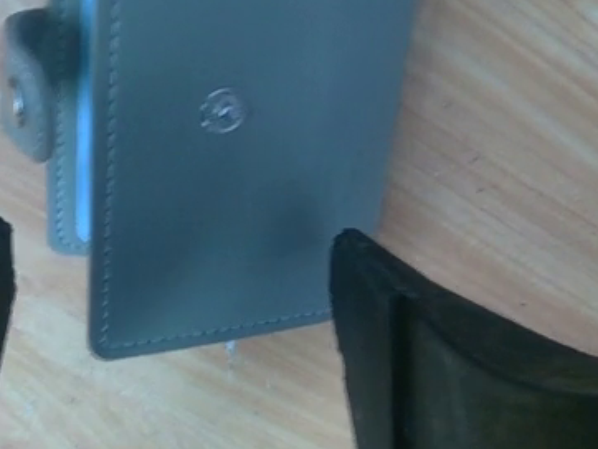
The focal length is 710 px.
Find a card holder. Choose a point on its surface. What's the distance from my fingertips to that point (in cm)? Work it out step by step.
Where the fingertips would meet: at (169, 237), depth ≈ 14.9 cm
Card holder: at (207, 56), depth ≈ 13.0 cm
Ahead = object depth - fingertip depth = 13.0 - 14.9 = -1.9 cm
Right of the fingertips ≈ 0.8 cm
Down from the fingertips ≈ -3.5 cm
Straight-line distance = √(ahead² + right² + down²) = √((-1.9)² + 0.8² + (-3.5)²) = 4.1 cm
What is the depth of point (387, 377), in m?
0.100
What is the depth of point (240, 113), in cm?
13.6
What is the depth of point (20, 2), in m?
0.170
